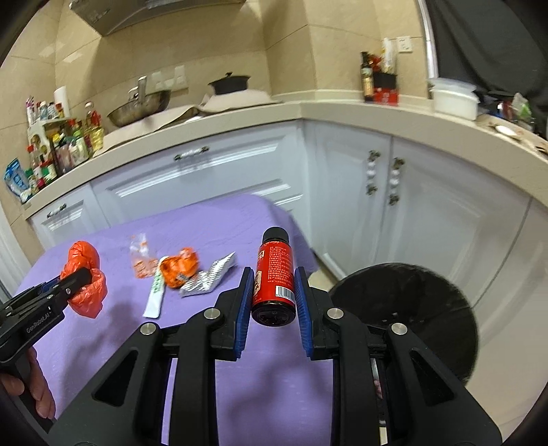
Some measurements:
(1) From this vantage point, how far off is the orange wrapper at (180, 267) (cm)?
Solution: 23.1 centimeters
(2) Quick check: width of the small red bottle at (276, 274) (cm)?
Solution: 2.2 centimeters
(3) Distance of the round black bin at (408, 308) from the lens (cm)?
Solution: 33.1 centimeters
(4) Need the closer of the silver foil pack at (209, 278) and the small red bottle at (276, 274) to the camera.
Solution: The small red bottle
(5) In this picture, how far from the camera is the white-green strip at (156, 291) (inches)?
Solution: 8.9 inches
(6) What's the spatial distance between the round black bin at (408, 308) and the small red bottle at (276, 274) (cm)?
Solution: 36.9 centimeters
